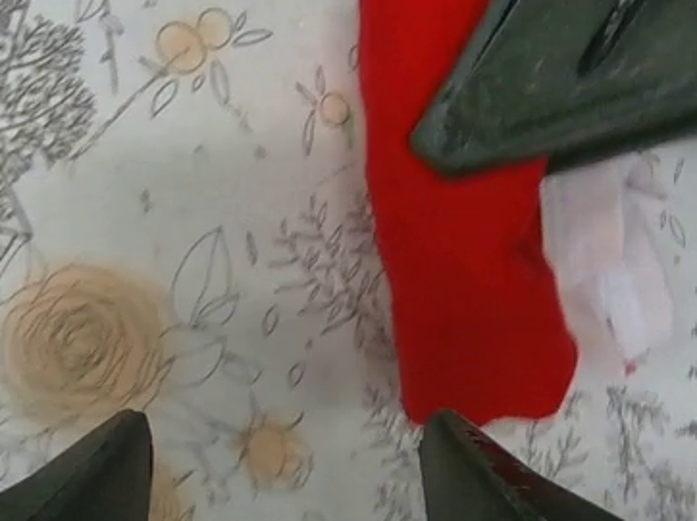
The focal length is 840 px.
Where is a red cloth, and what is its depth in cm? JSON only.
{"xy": [482, 337], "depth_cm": 18.0}
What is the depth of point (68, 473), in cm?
11.0
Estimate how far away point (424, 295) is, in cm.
18.1
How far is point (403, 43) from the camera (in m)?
0.18
